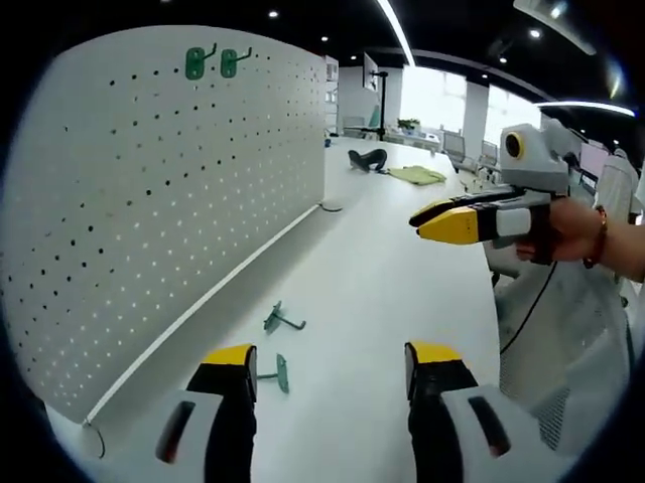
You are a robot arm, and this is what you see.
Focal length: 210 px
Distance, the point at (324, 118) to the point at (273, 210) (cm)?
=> ~24.8 cm
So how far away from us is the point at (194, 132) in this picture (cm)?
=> The camera is 18.3 cm from the point at (194, 132).
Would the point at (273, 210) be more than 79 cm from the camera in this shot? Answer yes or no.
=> no
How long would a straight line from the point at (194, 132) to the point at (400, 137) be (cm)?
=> My estimate is 345.9 cm.
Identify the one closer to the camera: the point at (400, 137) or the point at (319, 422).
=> It's the point at (319, 422).
